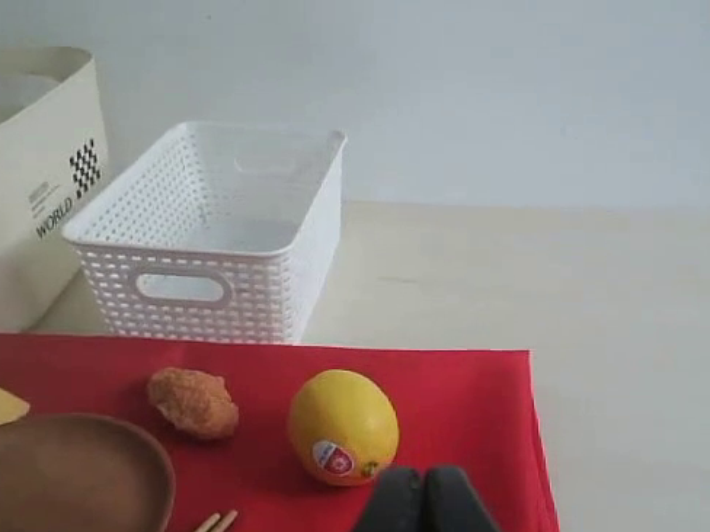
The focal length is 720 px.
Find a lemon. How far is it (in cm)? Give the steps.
Location: (344, 425)
Edges: (298, 455), (387, 397)
Span in the image = √((387 - 298)² + (455 - 397)²) = 106 px
Real span ≈ 5.5 cm
Depth = focal length · real span / span in the image = 720 · 5.5 / 106 = 37.4 cm
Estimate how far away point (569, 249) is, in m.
0.62
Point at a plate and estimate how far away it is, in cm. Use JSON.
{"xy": [42, 528], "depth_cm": 35.8}
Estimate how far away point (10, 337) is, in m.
0.48
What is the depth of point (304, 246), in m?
0.47
